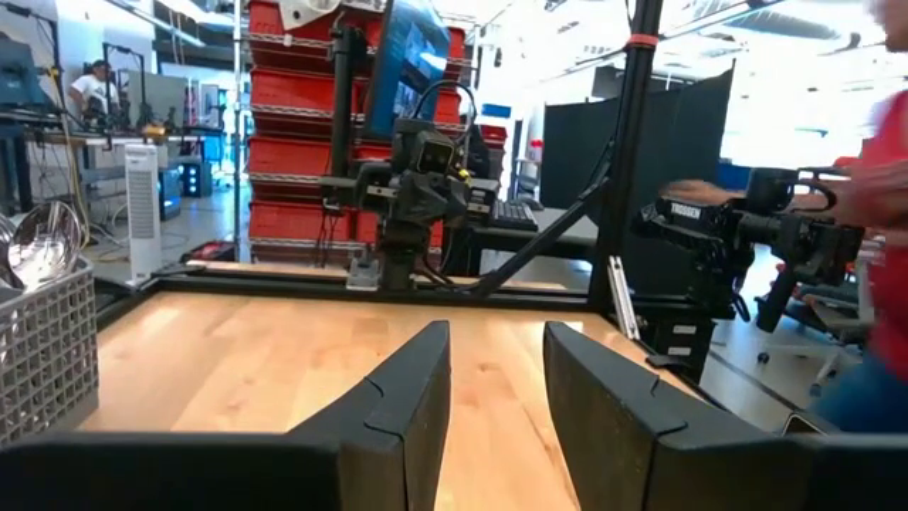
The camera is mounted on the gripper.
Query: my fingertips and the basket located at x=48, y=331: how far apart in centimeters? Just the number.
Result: 39
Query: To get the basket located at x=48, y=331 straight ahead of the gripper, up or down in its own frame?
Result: down
